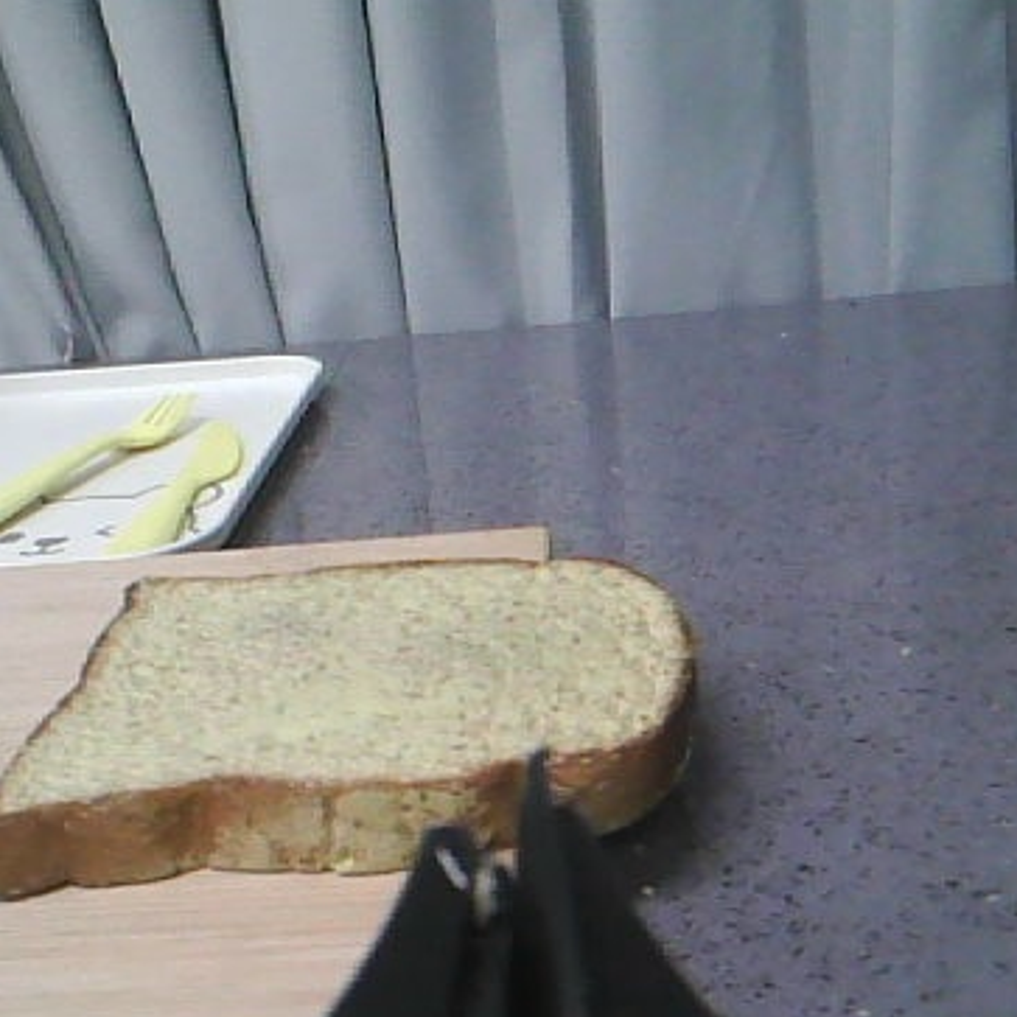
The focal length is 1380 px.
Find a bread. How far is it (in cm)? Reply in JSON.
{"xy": [365, 713], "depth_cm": 28.9}
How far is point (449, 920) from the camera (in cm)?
9.4
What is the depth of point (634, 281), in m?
0.759
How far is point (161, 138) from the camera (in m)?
0.736
